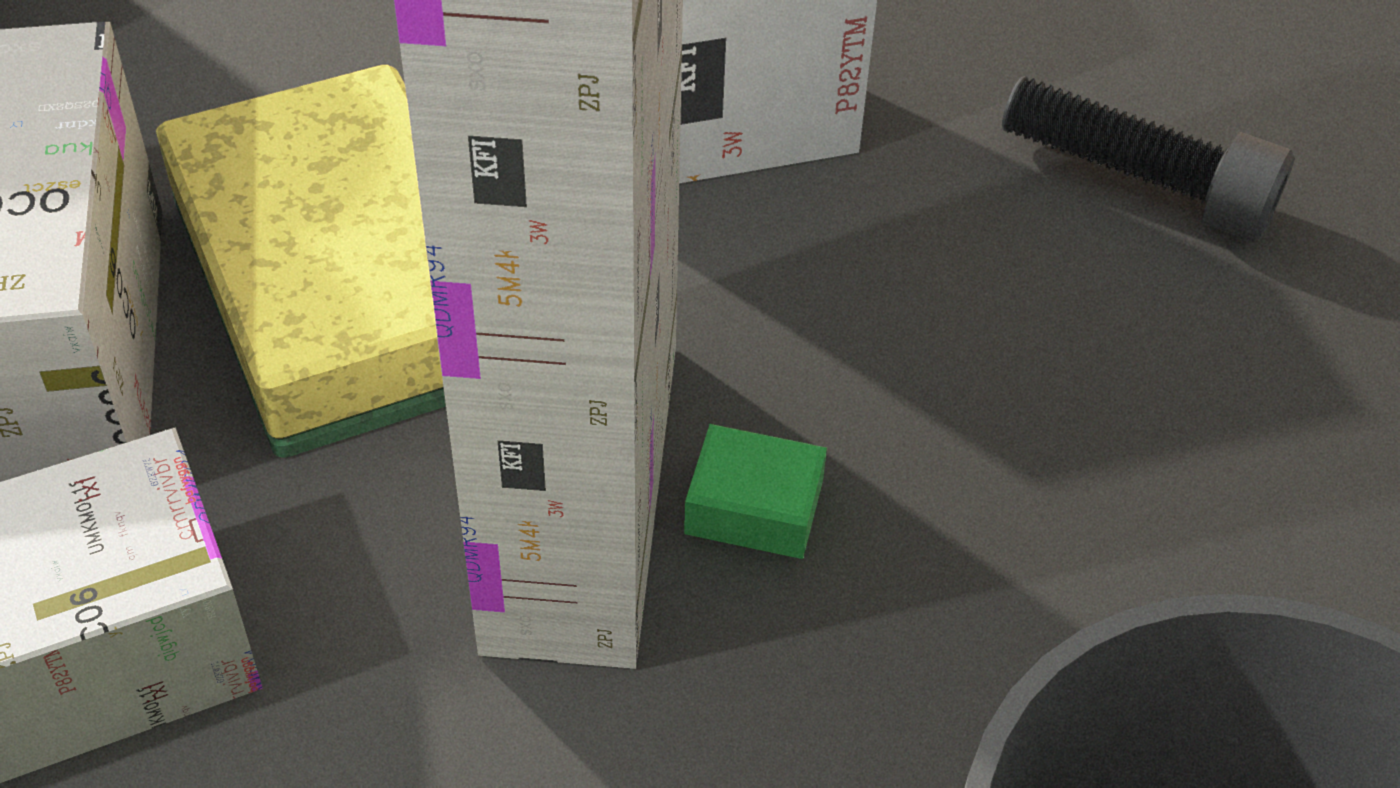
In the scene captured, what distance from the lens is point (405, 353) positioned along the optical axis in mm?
396

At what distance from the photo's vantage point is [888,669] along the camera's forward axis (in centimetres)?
37.1

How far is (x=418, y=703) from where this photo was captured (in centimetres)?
36.3

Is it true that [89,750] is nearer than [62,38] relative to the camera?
Yes

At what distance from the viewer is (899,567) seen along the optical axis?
0.388m

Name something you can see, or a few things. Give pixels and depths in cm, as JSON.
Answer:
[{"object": "bolt", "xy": [1159, 155], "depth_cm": 45.5}]

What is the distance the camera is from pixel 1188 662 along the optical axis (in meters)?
0.258

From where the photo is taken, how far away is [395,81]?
451mm

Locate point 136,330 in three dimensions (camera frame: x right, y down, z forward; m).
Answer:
(-0.128, -0.014, 0.404)

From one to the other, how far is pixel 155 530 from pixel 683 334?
5.51 inches

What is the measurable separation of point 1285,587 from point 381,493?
20.0cm

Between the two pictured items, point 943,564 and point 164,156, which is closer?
point 943,564

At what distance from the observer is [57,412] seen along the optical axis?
369mm

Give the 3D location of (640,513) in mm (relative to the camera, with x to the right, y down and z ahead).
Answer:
(-12, 23, 345)

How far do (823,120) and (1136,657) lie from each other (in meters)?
0.239

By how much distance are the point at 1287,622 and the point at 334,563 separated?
211mm

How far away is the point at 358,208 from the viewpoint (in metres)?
0.420

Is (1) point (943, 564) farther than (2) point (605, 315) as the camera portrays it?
Yes
